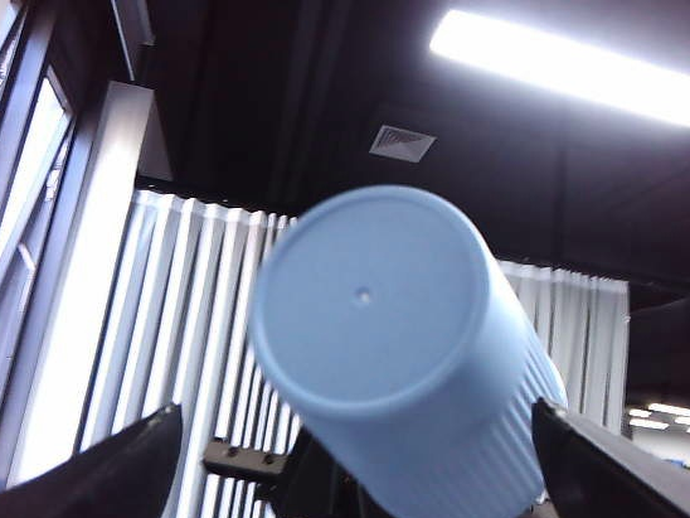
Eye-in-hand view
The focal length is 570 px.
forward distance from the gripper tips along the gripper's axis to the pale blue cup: 2.2 cm
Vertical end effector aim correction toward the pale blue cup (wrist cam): Up
